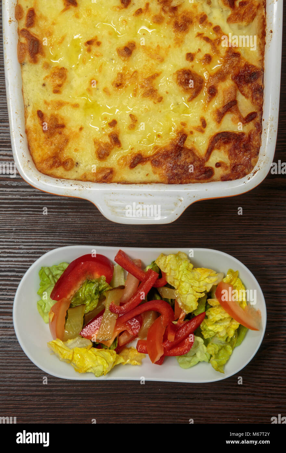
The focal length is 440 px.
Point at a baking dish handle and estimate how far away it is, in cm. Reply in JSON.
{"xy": [139, 206], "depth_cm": 33.3}
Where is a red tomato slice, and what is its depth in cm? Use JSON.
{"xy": [81, 275], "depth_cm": 38.5}
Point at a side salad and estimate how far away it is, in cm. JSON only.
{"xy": [143, 312], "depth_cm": 38.9}
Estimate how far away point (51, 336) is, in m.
0.40
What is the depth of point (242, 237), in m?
0.41
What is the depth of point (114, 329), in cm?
38.5
